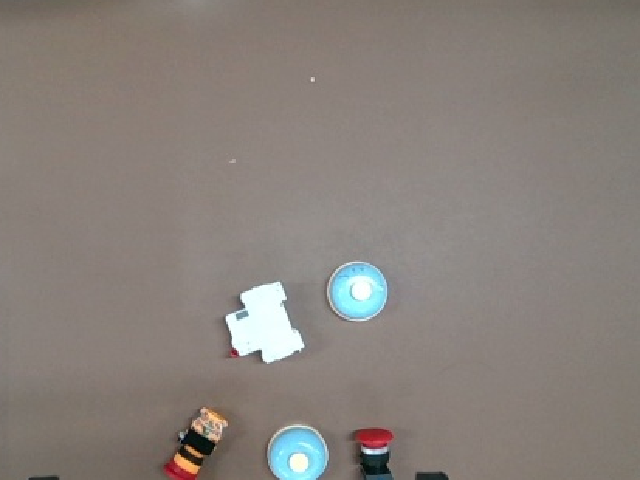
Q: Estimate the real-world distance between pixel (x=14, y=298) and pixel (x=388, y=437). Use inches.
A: 16.7
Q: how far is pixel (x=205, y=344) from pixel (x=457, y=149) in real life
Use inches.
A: 13.8
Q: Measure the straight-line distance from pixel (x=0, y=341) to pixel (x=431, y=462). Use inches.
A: 19.0
